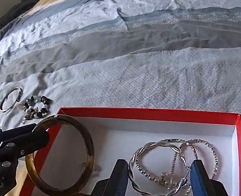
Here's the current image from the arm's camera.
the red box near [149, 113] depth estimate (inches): 7.4
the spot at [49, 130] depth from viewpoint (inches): 8.3
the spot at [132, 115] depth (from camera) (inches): 7.8
